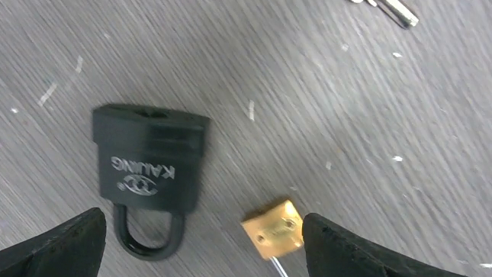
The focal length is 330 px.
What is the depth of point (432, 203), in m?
0.168
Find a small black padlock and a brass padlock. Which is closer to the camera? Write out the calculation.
Small black padlock: pixel (149, 138), depth ≈ 15.2 cm
Brass padlock: pixel (271, 223), depth ≈ 17.3 cm
Compare the depths: 15.2 < 17.3
Closer to the camera: small black padlock
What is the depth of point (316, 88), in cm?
16.0
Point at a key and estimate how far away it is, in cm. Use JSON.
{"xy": [408, 16], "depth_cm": 14.4}
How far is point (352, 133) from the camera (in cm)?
16.4
